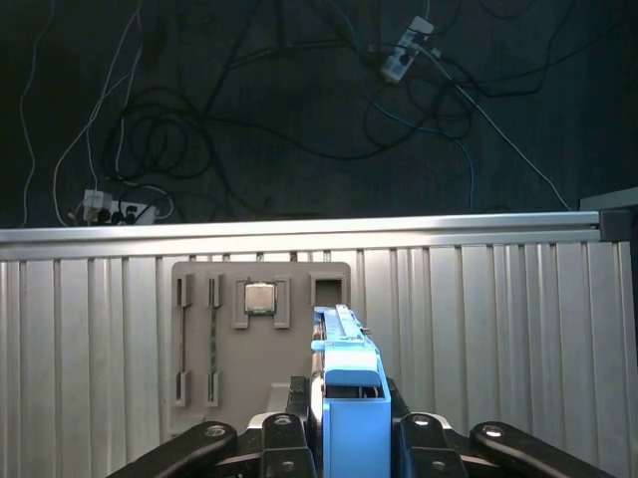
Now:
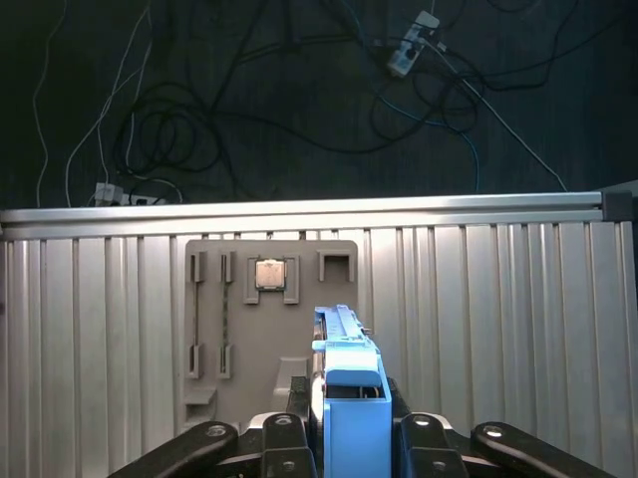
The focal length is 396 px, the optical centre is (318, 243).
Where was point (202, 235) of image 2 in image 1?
[190, 256]
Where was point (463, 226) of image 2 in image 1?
[458, 247]
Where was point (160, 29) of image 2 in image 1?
[151, 33]
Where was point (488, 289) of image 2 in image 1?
[484, 311]
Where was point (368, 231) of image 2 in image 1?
[361, 252]
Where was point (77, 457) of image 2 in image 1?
out of view
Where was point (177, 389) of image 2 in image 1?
[164, 417]
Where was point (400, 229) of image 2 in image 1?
[394, 250]
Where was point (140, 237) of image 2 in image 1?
[124, 258]
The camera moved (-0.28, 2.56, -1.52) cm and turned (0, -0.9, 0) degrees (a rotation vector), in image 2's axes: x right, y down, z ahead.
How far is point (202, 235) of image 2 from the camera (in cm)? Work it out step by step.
Same point in image 1: (190, 256)
Lens distortion: small
Without the rotation = (190, 256) rotated by (0, 0.9, 0) degrees = (197, 256)
Disparity in y = 256 - 235 = 21 px
Pixels from centre = 256 - 243 = 13 px
Depth = (focal length * move down - pixels from centre * move ahead) / disparity = (396 * 2.56 - 13 * (-1.52)) / 21 = (1013.76 - (-19.76)) / 21 = 1033.52 / 21 = 49.2 cm
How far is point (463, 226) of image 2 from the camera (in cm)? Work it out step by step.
Same point in image 1: (458, 247)
Lens distortion: small
Without the rotation = (458, 247) rotated by (0, 0.9, 0) degrees = (465, 247)
Disparity in y = 247 - 226 = 21 px
Pixels from centre = 247 - 243 = 4 px
Depth = (focal length * move down - pixels from centre * move ahead) / disparity = (396 * 2.56 - 4 * (-1.52)) / 21 = (1013.76 - (-6.08)) / 21 = 1019.84 / 21 = 48.6 cm
